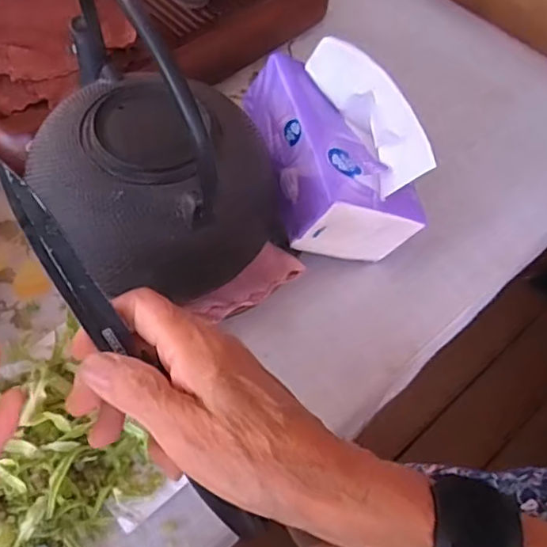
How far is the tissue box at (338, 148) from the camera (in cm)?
46.5
